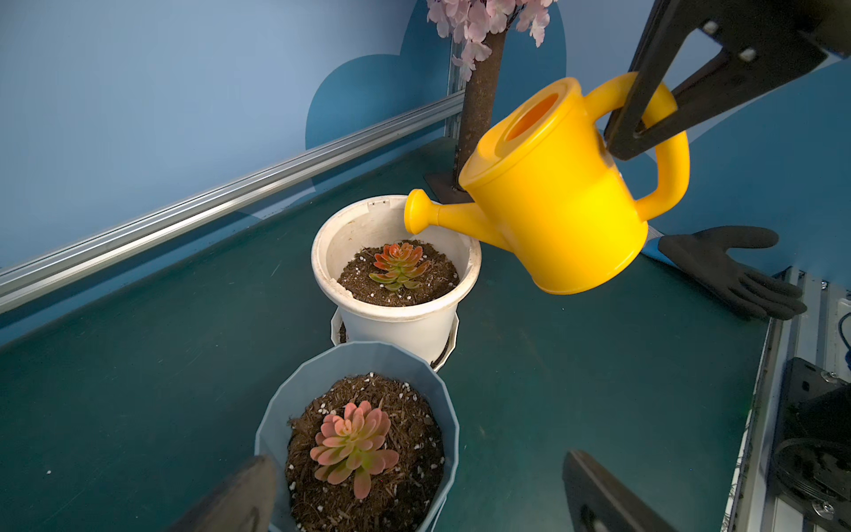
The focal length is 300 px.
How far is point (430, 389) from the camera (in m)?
0.243
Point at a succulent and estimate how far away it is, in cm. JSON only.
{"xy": [399, 267], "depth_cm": 31.6}
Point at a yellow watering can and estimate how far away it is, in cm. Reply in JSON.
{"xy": [562, 198], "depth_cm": 19.5}
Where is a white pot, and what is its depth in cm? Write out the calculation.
Location: (396, 327)
Edges: (311, 259), (471, 289)
Apparent span = √((471 − 311)² + (289 − 259)²) = 163 px
True span ≈ 14.9 cm
Depth = focal length × true span / apparent span = 300 × 14.9 / 163 = 27.4 cm
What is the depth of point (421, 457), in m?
0.225
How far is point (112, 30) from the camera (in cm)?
32.3
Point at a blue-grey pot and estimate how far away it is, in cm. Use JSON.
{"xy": [275, 415], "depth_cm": 21.6}
